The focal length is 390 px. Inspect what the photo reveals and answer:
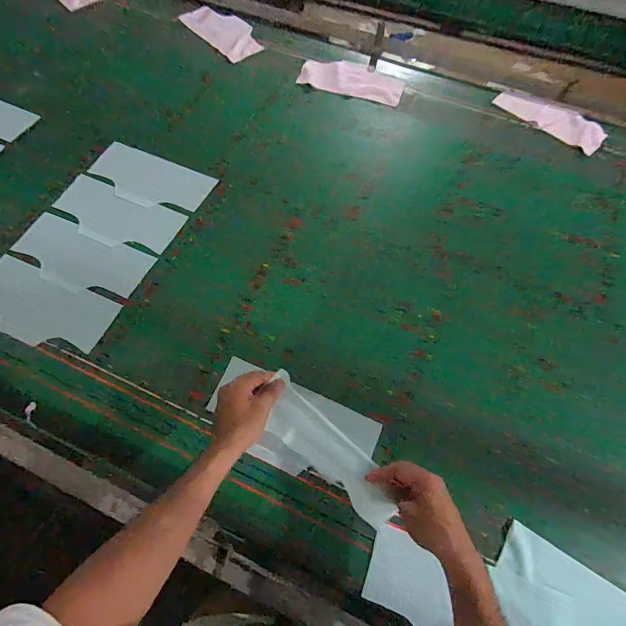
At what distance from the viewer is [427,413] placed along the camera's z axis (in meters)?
0.71

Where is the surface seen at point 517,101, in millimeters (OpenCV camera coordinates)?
(507, -522, 962)

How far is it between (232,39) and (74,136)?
503 mm

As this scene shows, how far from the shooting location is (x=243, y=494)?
614mm

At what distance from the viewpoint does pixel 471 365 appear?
0.75 m

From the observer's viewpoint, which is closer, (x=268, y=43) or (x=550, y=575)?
(x=550, y=575)

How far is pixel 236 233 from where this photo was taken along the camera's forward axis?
2.706ft

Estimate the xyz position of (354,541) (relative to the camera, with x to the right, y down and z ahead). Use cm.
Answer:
(6.3, 35.0, 59.7)

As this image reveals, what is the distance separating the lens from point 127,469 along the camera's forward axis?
634 millimetres

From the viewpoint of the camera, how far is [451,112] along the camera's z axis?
3.252 feet

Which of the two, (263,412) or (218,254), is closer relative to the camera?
(263,412)

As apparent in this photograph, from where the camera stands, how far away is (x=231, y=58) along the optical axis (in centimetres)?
105.3

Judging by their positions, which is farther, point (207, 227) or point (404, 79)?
point (404, 79)

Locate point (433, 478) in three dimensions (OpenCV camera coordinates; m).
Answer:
(0.160, 0.220, 0.517)

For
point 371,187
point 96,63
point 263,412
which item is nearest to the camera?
point 263,412

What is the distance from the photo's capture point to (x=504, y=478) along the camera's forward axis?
0.68m

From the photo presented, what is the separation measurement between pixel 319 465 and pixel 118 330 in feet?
1.47

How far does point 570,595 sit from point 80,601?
62.9cm

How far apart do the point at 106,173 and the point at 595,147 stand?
1.13 metres

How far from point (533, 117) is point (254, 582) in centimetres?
113.4

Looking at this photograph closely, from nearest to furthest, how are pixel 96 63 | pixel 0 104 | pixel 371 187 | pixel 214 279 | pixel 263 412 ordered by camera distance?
pixel 263 412, pixel 214 279, pixel 371 187, pixel 96 63, pixel 0 104

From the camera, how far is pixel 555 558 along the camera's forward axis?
1.867 feet

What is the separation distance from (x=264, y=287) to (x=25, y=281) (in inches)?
19.54
